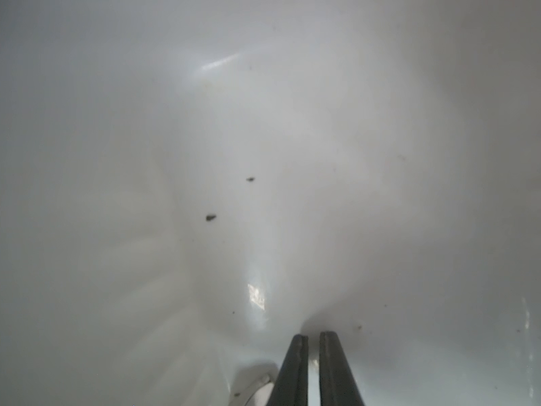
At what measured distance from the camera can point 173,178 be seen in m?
0.09

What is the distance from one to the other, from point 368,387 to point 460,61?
10.0 cm

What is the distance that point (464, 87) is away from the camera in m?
0.07

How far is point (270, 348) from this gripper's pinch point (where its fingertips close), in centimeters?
1.3

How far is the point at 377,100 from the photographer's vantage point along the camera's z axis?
7.8 cm

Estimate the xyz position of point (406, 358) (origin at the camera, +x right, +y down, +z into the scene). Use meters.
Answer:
(0.059, 0.062, 0.092)

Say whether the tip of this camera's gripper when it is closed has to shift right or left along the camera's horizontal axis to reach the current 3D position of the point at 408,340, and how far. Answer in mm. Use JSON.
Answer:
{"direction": "right", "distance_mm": 47}

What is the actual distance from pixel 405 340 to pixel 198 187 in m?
0.10

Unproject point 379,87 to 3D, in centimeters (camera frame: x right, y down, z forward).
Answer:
(3.8, -3.7, 7.8)

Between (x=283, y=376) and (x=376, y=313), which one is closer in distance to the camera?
(x=283, y=376)

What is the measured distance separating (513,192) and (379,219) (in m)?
0.05

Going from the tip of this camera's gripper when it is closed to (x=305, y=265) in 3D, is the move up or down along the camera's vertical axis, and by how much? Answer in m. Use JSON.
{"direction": "up", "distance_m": 0.030}

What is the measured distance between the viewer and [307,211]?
3.32 inches

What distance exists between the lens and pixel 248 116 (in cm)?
8.4

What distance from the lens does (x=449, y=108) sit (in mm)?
76

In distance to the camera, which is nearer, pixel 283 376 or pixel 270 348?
pixel 283 376

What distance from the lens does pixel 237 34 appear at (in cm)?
7.8

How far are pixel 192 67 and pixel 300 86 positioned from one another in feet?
0.12

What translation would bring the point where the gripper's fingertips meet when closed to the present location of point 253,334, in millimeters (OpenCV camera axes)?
(-19, -2, 2)

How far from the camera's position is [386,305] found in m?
0.09

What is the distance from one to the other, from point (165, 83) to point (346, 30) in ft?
0.21

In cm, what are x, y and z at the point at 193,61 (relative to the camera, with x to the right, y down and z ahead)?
(-2.6, -4.5, 8.2)

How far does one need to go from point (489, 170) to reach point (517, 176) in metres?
0.01

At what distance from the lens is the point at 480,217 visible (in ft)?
0.27
